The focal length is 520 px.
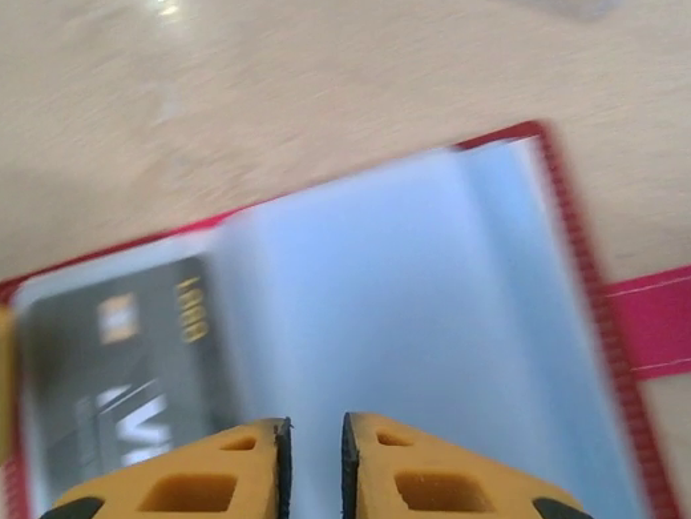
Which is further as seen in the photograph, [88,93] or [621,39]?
[88,93]

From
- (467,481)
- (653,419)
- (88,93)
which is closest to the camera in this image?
(467,481)

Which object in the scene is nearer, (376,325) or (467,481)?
(467,481)

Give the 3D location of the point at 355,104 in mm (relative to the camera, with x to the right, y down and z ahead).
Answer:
(3, -41, 139)

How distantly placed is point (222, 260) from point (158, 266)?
18mm

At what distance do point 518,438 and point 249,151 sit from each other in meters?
0.098

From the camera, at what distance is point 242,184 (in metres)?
0.141

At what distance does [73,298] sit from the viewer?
0.141 metres

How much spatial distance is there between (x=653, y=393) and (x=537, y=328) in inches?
1.07

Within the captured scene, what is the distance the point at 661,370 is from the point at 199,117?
131 millimetres

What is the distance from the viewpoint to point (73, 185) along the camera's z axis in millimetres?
150

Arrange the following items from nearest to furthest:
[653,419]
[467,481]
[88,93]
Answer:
[467,481] → [653,419] → [88,93]

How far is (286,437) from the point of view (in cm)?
8.6

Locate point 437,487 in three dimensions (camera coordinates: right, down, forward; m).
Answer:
(0.013, 0.031, 0.073)

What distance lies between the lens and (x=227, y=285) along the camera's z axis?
135mm

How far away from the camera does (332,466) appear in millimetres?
125

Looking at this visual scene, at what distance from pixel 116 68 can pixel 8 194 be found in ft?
0.167

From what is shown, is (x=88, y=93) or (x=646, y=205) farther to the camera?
(x=88, y=93)

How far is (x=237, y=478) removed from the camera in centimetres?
6.9

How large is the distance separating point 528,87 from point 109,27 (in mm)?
125

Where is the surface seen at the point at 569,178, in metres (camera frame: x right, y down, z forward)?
(0.053, -0.019, 0.128)

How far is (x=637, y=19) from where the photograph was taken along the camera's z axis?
131 mm

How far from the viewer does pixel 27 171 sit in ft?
0.505
